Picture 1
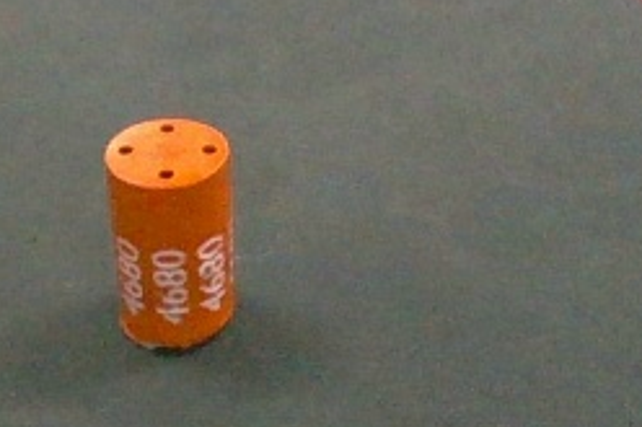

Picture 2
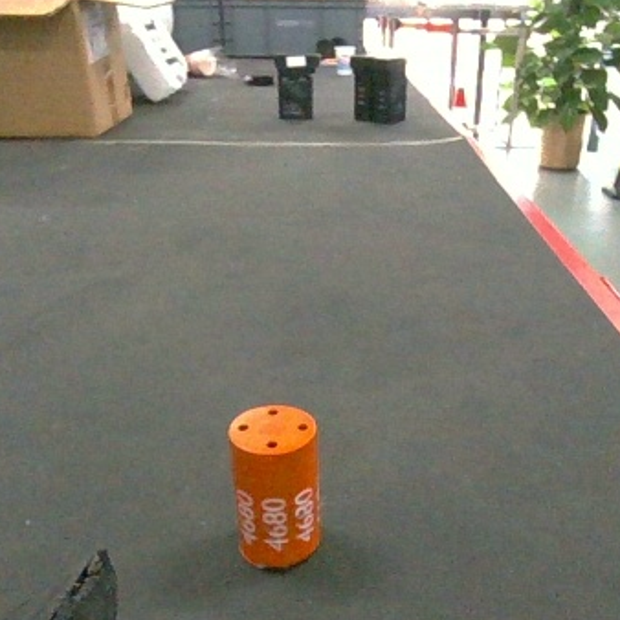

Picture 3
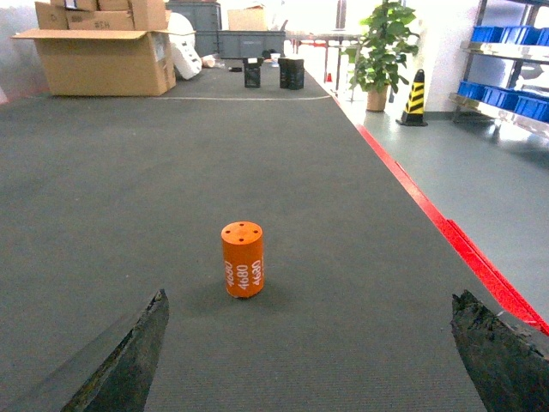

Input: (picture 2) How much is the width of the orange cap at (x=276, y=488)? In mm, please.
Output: 44
